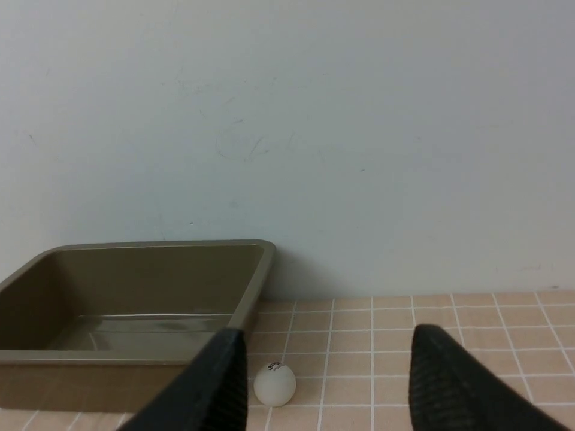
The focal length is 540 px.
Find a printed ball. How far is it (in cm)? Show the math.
Position in the image: (275, 378)
Edge pixels: (259, 400), (290, 369)
Apparent span = sqrt((290 - 259)^2 + (400 - 369)^2) = 44 px
Real span ≈ 4.0 cm
Depth = focal length * real span / apparent span = 540 * 4.0 / 44 = 49.1 cm
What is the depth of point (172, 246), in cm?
66.0
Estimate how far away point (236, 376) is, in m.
0.11
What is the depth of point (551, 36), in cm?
53.8
